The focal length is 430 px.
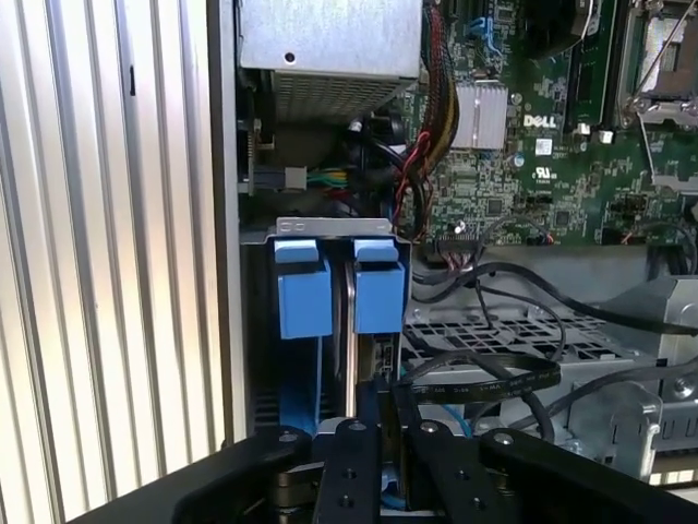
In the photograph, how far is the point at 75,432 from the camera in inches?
12.59

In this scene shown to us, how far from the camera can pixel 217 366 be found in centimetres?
33.4

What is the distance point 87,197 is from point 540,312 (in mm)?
351

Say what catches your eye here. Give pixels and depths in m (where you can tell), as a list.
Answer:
- flat black disk wire (471, 391)
- perforated grey cage (491, 329): 0.317 m

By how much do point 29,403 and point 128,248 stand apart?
0.134 metres

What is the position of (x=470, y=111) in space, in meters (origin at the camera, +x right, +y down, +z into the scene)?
(0.084, -0.107, 0.296)

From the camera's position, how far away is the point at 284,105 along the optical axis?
0.688 ft

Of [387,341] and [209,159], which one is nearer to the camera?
[387,341]

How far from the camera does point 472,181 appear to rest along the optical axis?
1.029ft

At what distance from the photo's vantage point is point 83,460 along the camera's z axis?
1.066 feet

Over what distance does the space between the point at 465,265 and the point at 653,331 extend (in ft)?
0.414

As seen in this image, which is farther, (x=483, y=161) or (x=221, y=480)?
(x=483, y=161)

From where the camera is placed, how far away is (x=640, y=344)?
285mm

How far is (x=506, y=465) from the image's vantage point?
90mm

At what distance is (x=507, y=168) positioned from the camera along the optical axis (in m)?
0.316

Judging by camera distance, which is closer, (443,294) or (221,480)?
(221,480)

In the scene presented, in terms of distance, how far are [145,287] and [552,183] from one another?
0.312 metres

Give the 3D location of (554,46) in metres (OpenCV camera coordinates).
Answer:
(0.123, -0.132, 0.255)
